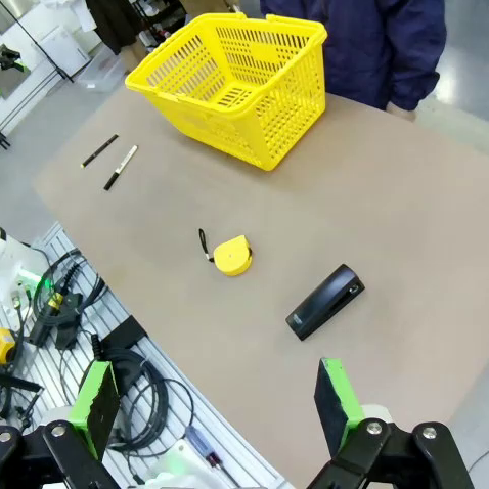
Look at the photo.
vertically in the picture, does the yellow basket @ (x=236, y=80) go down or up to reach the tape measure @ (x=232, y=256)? down
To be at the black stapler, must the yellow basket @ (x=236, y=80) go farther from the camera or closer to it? closer
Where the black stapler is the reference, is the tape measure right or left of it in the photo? left
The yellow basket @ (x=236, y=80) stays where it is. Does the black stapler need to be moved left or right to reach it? left
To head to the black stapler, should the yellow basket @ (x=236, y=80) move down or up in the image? down
